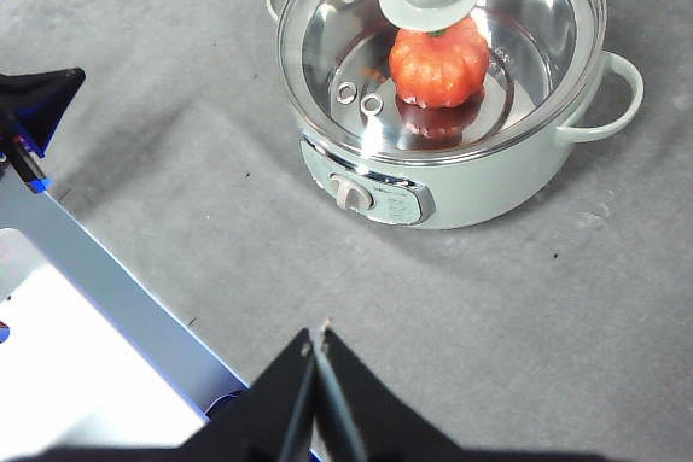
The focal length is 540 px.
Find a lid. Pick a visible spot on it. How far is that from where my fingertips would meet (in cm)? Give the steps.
Where the fingertips would meet: at (315, 341), depth ≈ 13.4 cm
Lid: at (533, 3), depth ≈ 44.6 cm
Ahead = object depth - fingertip depth = 44.6 - 13.4 = 31.2 cm
Right of the fingertips ≈ 17.7 cm
Down from the fingertips ≈ -21.7 cm
Straight-line distance = √(ahead² + right² + down²) = √(31.2² + 17.7² + (-21.7)²) = 41.9 cm
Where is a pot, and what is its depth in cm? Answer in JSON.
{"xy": [370, 151], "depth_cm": 38.5}
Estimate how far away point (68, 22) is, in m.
0.69
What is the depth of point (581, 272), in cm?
45.2
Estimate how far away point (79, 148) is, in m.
0.61
